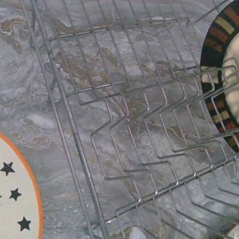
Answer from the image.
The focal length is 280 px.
Along the approach vector, what's the offset from the TCP to the dish rack seen at (105, 109) (cm)? Digits only.
26.2
